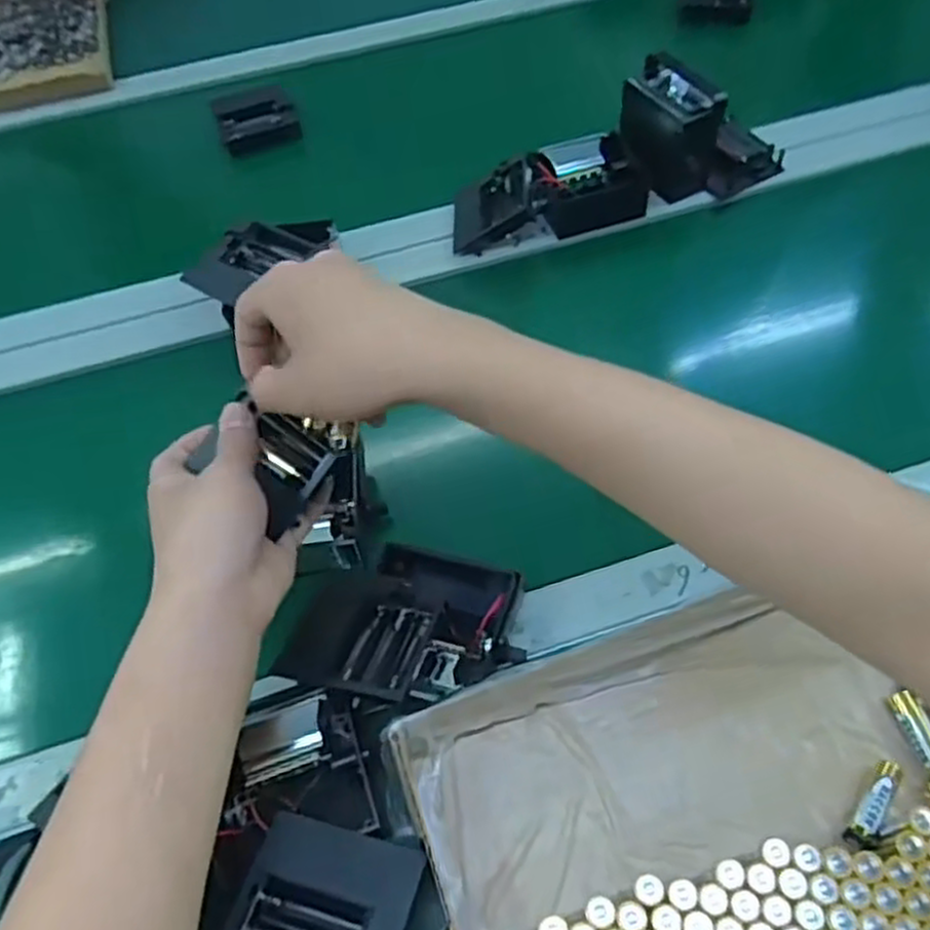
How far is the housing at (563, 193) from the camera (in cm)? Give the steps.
Edges: (453, 229), (646, 175)
Actual size ≈ 17.6 cm
Apparent size = √((646 - 453)² + (229 - 175)²) = 200 px
Focal length ≈ 790 px
Depth = focal length · actual size / apparent size = 790 · 17.6 / 200 = 69.5 cm
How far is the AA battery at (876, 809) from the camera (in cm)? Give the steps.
Edges: (897, 762), (858, 845)
Actual size ≈ 4.9 cm
Apparent size = √((897 - 858)² + (845 - 762)²) = 92 px
Depth = focal length · actual size / apparent size = 790 · 4.9 / 92 = 42.1 cm
